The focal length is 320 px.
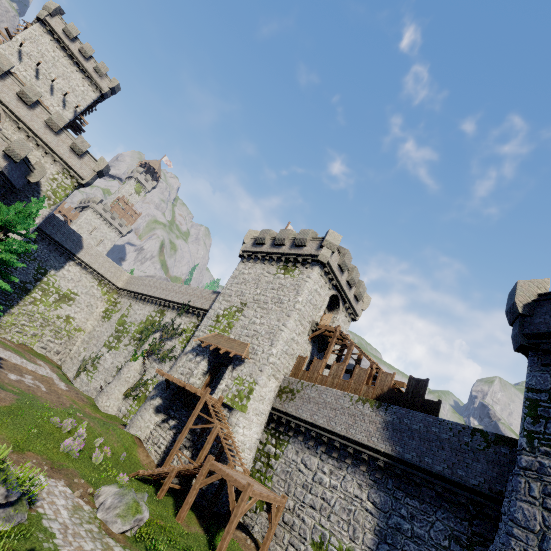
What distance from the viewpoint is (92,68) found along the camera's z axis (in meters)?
45.9

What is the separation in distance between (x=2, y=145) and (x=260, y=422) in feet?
107

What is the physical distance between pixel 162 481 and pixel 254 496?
28.9 ft

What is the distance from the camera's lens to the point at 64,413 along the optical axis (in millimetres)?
20791

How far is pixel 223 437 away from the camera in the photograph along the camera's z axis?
72.3 ft

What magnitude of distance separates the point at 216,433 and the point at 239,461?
2.28 m

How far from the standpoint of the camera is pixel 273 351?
985 inches

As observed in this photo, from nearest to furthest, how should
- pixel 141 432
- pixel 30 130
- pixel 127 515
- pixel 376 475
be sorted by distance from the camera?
pixel 127 515 → pixel 376 475 → pixel 141 432 → pixel 30 130

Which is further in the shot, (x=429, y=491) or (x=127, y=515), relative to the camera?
(x=429, y=491)

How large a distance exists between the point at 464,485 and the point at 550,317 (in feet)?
26.9

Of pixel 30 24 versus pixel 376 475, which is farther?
pixel 30 24

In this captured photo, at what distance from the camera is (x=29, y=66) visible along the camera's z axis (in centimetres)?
4077

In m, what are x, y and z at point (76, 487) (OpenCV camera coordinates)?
(-9.14, 9.76, 14.53)

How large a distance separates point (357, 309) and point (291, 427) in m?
15.8

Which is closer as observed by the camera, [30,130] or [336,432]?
[336,432]

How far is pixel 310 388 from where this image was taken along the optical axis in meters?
23.3

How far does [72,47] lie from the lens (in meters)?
43.8

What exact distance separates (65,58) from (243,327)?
1806 inches

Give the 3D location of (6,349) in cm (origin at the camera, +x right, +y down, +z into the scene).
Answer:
(-2829, 784, 3323)

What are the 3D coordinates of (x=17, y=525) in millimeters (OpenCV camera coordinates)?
(-8107, 7872, 9914)

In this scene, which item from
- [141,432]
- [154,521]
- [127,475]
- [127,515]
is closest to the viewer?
[127,515]

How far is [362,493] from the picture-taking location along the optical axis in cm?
1712

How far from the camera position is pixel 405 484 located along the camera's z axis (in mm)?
16107
